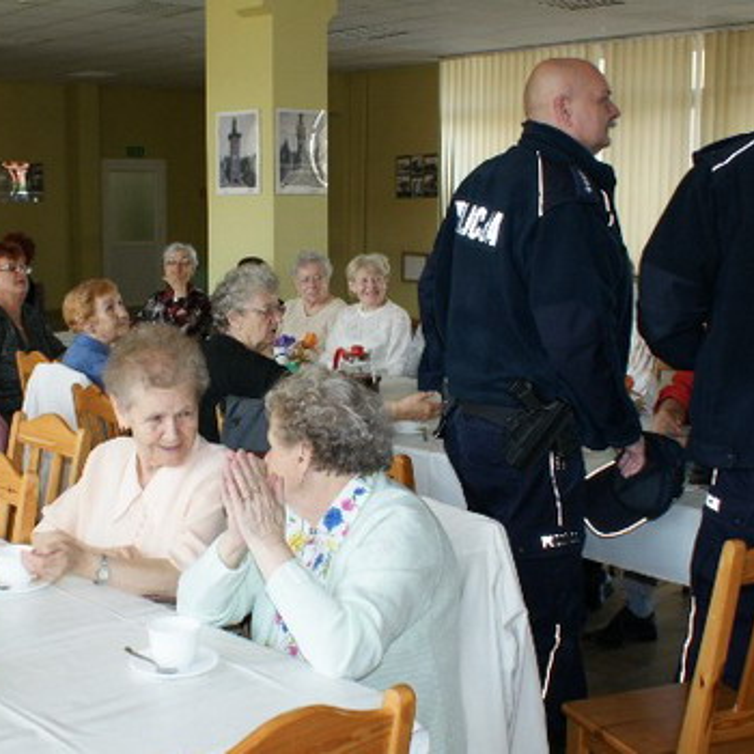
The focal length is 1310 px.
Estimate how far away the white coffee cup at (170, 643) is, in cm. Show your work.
Edge pixels: (173, 615), (173, 669)
Actual size ≈ 8.2 cm
Size in the image = 669 − 615 = 54 px
Distance from the camera = focal length × actual size / size in the image = 1310 × 8.2 / 54 = 198.9 cm
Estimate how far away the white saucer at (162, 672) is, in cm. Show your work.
Edge pixels: (129, 662), (219, 663)
Actual size ≈ 13.6 cm
Size in the image = √((219 − 129)² + (663 − 662)²) = 90 px
Distance from the camera = focal length × actual size / size in the image = 1310 × 13.6 / 90 = 198.0 cm
